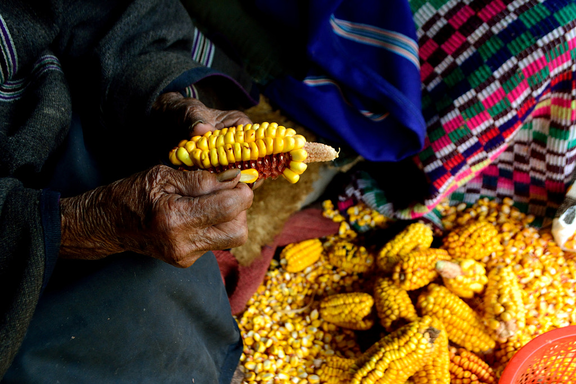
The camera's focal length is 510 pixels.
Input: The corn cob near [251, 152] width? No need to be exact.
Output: approx. 0.05 meters
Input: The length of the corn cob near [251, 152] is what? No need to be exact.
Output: approx. 0.14 meters
